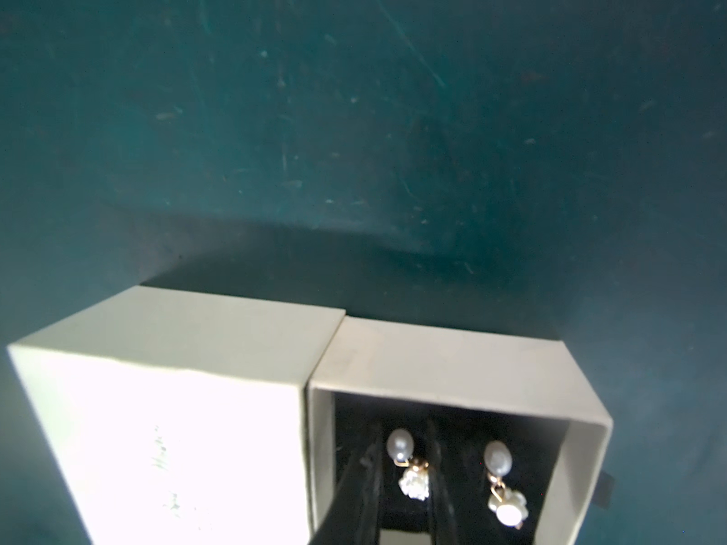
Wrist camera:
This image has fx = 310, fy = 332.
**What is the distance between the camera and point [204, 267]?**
It's about 115 mm away.

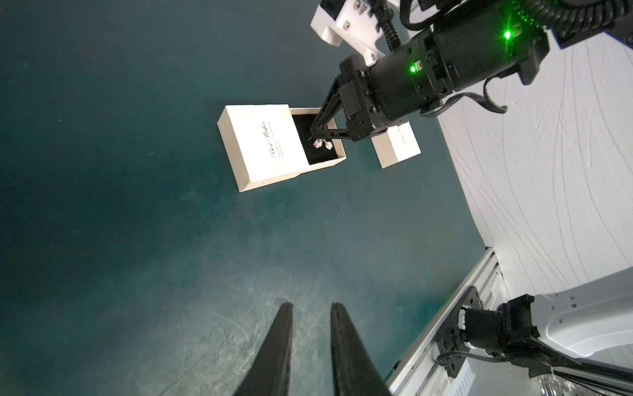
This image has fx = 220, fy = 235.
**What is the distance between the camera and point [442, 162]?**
It's about 565 mm away.

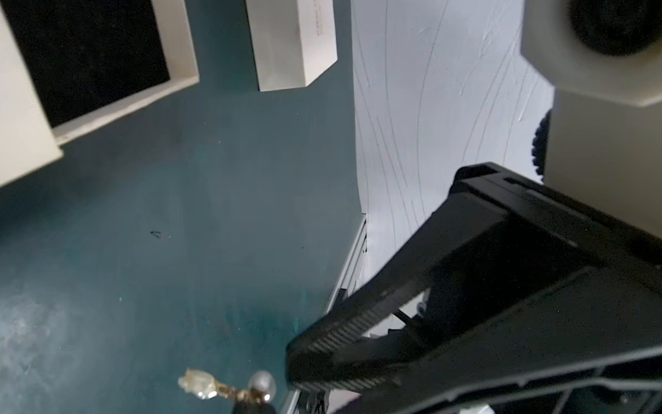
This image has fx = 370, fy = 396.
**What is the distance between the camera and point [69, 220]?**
It's about 113 mm away.

